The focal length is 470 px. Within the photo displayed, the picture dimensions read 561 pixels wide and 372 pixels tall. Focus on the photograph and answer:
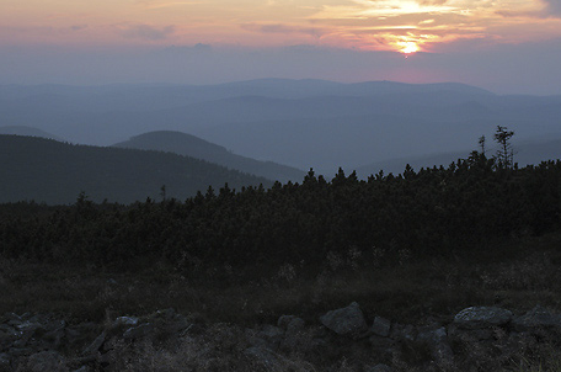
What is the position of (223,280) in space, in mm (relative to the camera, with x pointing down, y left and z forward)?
(2578, 1557, 12866)

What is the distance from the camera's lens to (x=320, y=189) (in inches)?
665

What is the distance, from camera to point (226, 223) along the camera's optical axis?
14.0m

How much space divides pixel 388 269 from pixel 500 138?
2001 cm

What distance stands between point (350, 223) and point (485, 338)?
6.08 meters

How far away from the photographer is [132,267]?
1411 centimetres

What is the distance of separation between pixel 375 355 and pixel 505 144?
2271cm

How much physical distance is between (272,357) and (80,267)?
8.45m

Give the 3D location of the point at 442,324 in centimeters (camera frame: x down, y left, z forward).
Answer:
(263, -307, 883)

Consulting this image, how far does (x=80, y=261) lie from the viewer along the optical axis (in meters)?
14.6

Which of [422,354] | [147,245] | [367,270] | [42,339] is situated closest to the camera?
[422,354]

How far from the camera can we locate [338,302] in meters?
10.1

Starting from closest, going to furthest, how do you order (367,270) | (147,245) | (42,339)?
(42,339), (367,270), (147,245)

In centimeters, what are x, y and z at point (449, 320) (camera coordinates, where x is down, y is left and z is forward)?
(255, -320, 882)

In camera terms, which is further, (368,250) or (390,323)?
(368,250)

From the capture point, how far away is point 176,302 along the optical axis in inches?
437

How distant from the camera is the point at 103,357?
8.61 meters

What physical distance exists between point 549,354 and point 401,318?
9.28 feet

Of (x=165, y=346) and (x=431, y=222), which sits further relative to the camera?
(x=431, y=222)

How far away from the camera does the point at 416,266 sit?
12.1 meters

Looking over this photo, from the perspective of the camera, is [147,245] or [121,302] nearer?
[121,302]

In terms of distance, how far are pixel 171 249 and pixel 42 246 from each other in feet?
14.8

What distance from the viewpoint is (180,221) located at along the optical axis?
1536 centimetres
